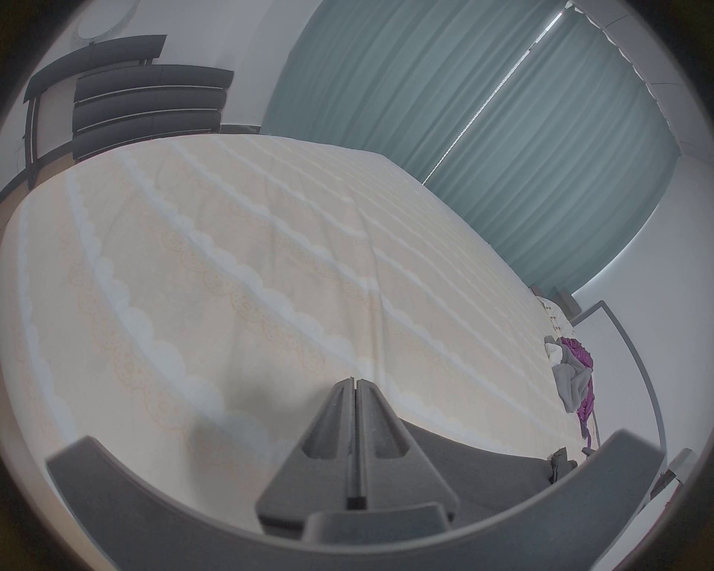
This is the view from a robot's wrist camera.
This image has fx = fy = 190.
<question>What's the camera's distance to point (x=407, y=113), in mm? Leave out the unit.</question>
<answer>1101</answer>
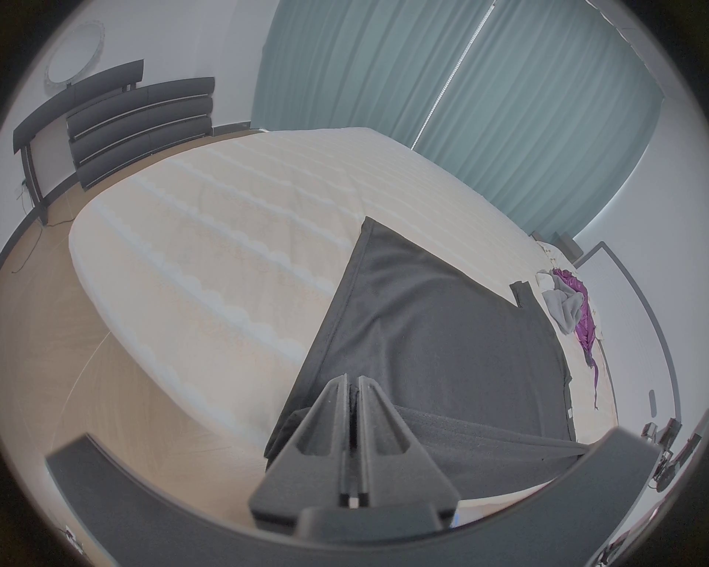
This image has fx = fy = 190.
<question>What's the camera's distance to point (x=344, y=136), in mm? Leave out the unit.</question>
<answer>690</answer>
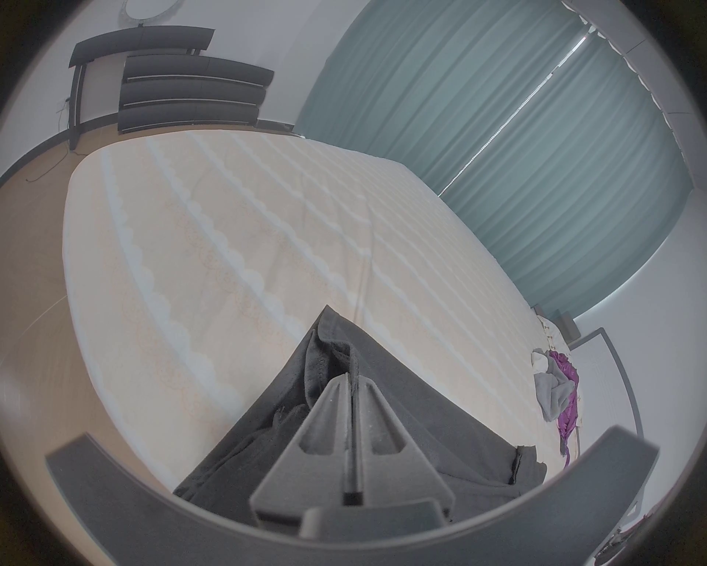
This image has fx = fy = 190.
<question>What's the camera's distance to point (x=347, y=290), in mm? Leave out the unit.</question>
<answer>218</answer>
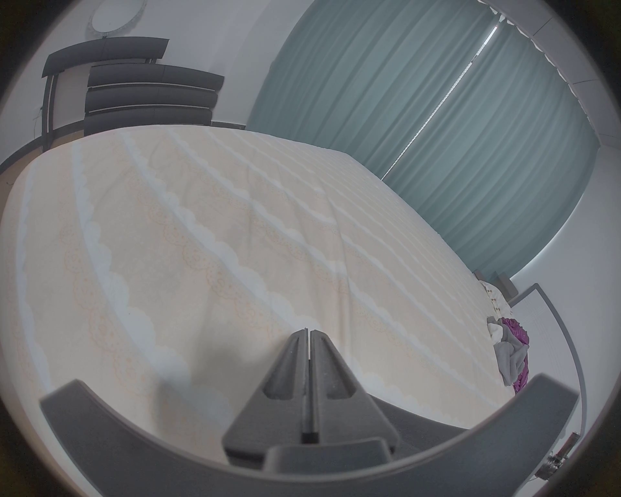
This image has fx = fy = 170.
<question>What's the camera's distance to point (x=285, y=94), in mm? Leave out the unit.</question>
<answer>1416</answer>
